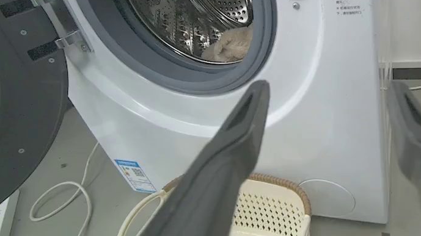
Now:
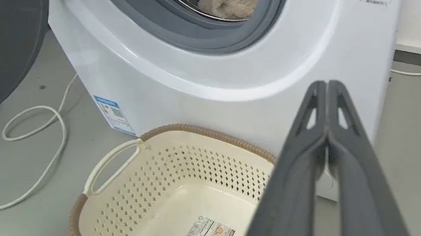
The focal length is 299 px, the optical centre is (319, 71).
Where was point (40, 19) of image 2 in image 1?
[61, 90]
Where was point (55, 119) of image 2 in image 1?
[79, 192]
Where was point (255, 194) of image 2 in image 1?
[282, 229]
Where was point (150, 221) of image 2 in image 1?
out of view
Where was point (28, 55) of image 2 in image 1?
[53, 125]
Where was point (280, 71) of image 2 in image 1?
[282, 96]
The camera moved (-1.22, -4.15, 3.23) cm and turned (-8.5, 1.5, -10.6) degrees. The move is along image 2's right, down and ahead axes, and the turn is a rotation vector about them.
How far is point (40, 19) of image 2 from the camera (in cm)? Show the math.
Match in image 1: (61, 90)
Lens distortion: too large to triangulate
Depth by eye ≈ 44.1 cm
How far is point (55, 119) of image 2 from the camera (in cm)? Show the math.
Match in image 1: (79, 192)
Lens distortion: too large to triangulate
Depth by eye ≈ 76.5 cm
